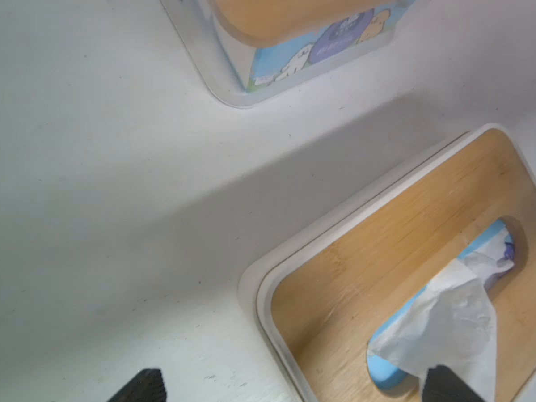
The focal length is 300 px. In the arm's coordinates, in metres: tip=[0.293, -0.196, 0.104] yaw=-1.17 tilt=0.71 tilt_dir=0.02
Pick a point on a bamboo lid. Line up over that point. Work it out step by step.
Bamboo lid: at (383, 243)
Going straight down, the gripper lands at: (277, 359)
Offset right in the image ≈ 0.051 m
Offset up in the image ≈ 0.044 m
Image right, in the arm's axes = (cos(yaw), sin(yaw)) = (cos(-1.17), sin(-1.17)) = (0.390, -0.921)
Image up, in the arm's axes = (-sin(yaw), cos(yaw)) = (0.921, 0.390)
Move = offset right × image right + offset up × image up = 0.051 × (0.390, -0.921) + 0.044 × (0.921, 0.390) = (0.060, -0.030) m
Target = tip + move = (0.293, -0.196) + (0.060, -0.030) = (0.353, -0.226) m
Length of the move = √(0.060² + (-0.030)²) = 0.067 m
Lined up to begin with (within 0.02 m)? 0.067 ≥ 0.02, so no
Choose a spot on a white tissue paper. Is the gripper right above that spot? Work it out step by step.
White tissue paper: at (449, 317)
Going straight down, the gripper lands at: (277, 359)
Offset right in the image ≈ 0.086 m
Offset up in the image ≈ 0.010 m
Image right, in the arm's axes = (cos(yaw), sin(yaw)) = (cos(-1.17), sin(-1.17)) = (0.390, -0.921)
Image up, in the arm's axes = (-sin(yaw), cos(yaw)) = (0.921, 0.390)
Move = offset right × image right + offset up × image up = 0.086 × (0.390, -0.921) + 0.010 × (0.921, 0.390) = (0.043, -0.075) m
Target = tip + move = (0.293, -0.196) + (0.043, -0.075) = (0.336, -0.271) m
Length of the move = √(0.043² + (-0.075)²) = 0.086 m
Lined up (within 0.02 m)? 0.086 ≥ 0.02, so no
